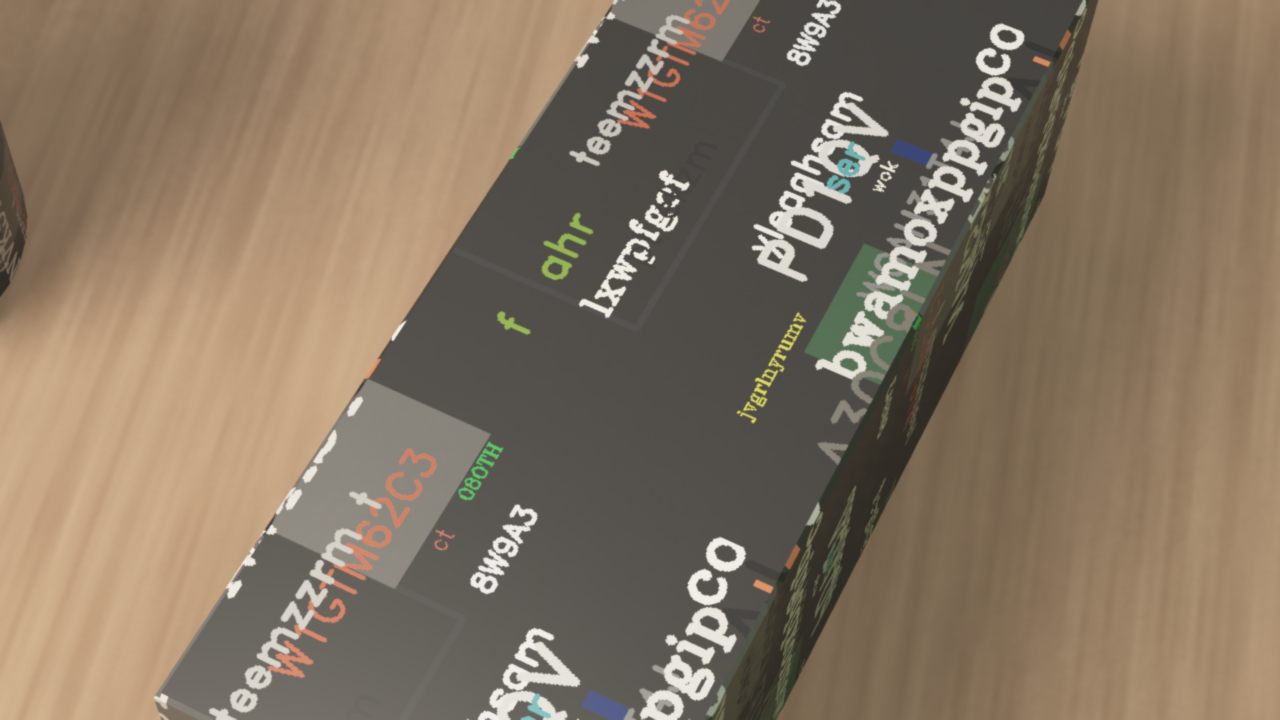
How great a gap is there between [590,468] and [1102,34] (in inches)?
7.71

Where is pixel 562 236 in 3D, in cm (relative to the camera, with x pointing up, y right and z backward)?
(2.0, -1.3, -40.6)

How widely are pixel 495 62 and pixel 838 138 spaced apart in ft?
0.39

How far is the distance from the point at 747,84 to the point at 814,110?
0.01 metres

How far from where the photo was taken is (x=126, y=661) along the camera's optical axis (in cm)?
44.2

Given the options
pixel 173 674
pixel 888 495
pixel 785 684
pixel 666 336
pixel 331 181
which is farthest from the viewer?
pixel 331 181

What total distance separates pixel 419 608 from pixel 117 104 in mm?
181

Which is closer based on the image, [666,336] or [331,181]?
[666,336]

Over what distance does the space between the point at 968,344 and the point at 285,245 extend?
5.33 inches

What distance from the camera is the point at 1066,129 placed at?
51.1 cm

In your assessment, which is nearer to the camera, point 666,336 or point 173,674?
point 173,674

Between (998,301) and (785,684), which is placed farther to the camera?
(998,301)

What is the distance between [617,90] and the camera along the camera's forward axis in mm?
422

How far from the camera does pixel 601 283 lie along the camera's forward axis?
40.1cm

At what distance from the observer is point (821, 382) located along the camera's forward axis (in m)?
0.39

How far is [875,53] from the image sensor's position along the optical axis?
0.43 meters

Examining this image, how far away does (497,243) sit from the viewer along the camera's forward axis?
0.41m

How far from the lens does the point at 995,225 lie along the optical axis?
0.44 m

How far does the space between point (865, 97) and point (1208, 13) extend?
137 millimetres

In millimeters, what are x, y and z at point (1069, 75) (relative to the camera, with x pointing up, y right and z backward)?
(52, 79, -456)

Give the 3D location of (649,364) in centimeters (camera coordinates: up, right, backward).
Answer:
(-0.1, 0.2, -39.3)

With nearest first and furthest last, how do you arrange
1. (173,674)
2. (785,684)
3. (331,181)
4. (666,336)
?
(173,674)
(666,336)
(785,684)
(331,181)

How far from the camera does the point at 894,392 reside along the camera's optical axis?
40.6 cm
